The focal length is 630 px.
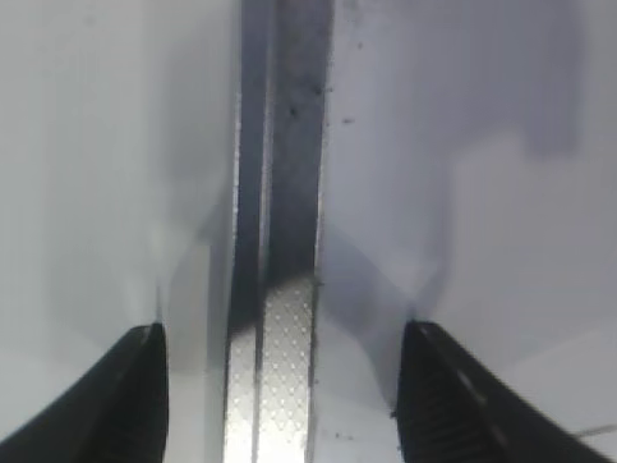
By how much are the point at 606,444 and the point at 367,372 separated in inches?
2.21

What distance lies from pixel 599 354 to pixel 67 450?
0.11 m

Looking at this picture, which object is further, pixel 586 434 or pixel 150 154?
pixel 586 434

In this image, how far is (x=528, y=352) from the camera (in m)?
0.14

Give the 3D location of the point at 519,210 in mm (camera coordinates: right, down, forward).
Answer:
(42, -4, 129)

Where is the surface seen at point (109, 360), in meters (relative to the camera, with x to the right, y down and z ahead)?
(-0.032, 0.020, 0.100)

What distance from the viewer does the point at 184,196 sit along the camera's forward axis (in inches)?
4.76

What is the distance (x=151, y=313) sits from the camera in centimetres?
12.6

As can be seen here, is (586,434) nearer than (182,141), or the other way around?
(182,141)

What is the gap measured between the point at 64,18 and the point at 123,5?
0.036 feet

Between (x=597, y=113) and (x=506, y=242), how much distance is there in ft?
0.10

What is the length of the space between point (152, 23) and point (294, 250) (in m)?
0.05

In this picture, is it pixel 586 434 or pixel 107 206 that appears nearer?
pixel 107 206

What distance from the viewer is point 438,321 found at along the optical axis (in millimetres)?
133

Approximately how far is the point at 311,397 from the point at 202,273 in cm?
3.5

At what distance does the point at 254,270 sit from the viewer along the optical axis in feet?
0.41

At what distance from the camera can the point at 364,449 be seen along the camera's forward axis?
0.14 metres

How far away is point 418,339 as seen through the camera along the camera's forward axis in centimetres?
11.0

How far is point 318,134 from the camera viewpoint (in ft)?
0.40

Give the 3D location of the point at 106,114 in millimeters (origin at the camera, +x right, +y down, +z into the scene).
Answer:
(-38, -22, 116)

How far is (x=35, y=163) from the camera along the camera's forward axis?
11.6 centimetres
